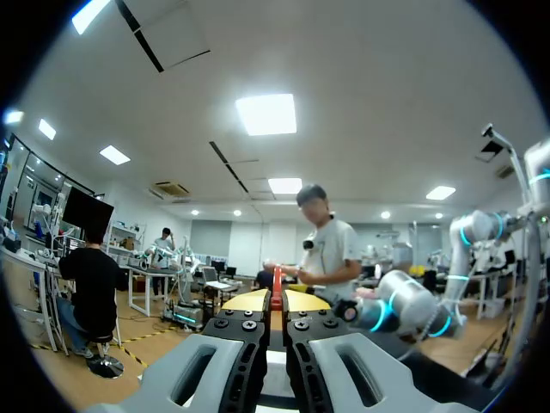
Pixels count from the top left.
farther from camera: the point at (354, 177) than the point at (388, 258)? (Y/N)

Y

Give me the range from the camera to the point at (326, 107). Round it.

Looks like 6 feet.

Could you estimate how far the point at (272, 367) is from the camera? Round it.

Roughly 1 foot from the viewpoint.

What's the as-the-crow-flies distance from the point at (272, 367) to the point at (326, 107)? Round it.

They're about 7 feet apart.

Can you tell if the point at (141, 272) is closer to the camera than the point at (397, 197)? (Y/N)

Y

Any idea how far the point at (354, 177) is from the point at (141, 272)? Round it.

Estimated: 13 feet.

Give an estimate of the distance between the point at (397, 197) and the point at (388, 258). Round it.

Around 7 feet, point to point.

